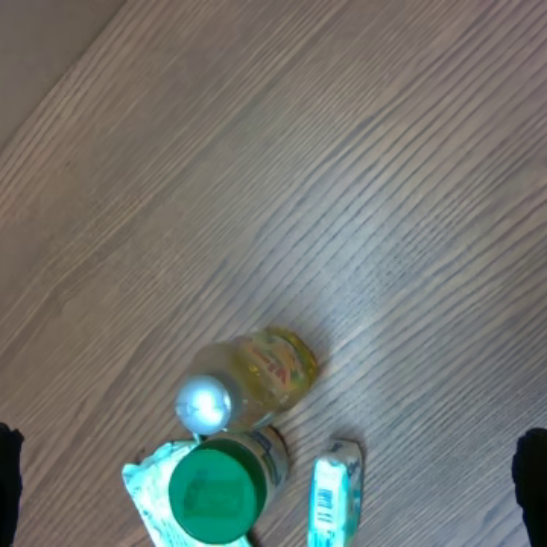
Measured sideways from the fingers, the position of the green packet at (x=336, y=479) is 3.9 cm to the right.
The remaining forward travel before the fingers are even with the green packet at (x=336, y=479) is 18.1 cm.
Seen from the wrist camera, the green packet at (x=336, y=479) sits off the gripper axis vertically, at 20.4 cm down.
